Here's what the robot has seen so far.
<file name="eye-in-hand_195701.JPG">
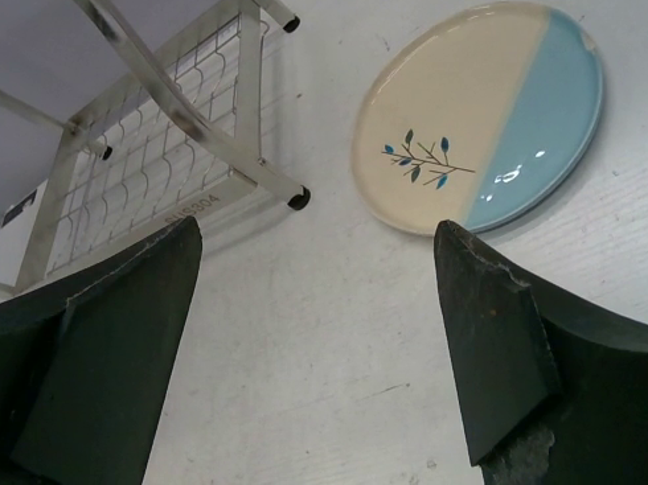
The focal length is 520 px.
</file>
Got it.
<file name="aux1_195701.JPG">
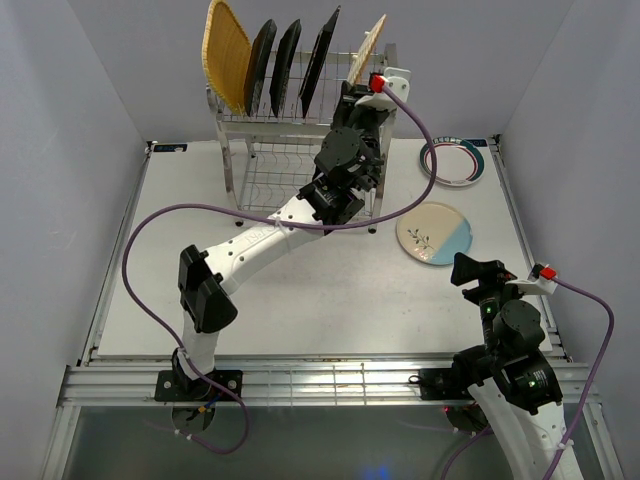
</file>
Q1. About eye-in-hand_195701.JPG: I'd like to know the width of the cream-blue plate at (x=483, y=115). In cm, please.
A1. About 20.2 cm

